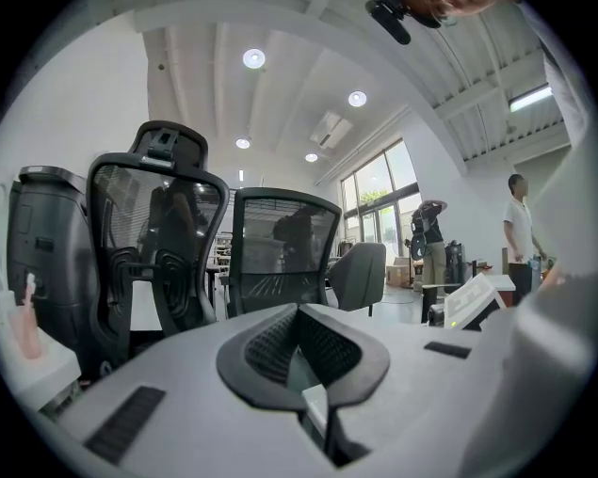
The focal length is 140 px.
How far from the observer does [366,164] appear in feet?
15.988

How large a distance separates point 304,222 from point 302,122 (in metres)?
5.502

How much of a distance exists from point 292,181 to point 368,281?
632.9 centimetres

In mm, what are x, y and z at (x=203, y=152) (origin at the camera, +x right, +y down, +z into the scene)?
(-356, -323, 420)

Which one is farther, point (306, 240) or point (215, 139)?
point (215, 139)

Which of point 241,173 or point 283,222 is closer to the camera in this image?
point 283,222

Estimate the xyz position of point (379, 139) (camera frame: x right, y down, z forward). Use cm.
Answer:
(275.3, -340.2, 387.6)

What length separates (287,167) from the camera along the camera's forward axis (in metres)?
6.121

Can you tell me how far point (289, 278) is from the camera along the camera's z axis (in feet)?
2.049

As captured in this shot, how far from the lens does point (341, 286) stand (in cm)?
75.1

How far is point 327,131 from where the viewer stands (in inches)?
159.32

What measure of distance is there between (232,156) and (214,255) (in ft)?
13.135

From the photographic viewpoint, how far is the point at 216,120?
369.0 centimetres

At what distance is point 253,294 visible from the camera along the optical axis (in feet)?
1.861

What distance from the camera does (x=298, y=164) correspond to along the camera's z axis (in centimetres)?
629.3

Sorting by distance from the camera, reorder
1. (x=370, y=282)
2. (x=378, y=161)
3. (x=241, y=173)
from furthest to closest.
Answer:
(x=241, y=173) → (x=378, y=161) → (x=370, y=282)

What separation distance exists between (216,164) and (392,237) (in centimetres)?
700.5

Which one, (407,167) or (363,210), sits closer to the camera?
(407,167)

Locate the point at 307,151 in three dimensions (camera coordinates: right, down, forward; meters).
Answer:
(0.378, -3.871, 5.608)

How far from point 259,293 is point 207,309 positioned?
0.733ft

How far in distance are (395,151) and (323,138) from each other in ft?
8.067

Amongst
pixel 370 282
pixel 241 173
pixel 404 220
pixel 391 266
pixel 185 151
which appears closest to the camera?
pixel 185 151

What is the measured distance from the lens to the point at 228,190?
47.1 cm
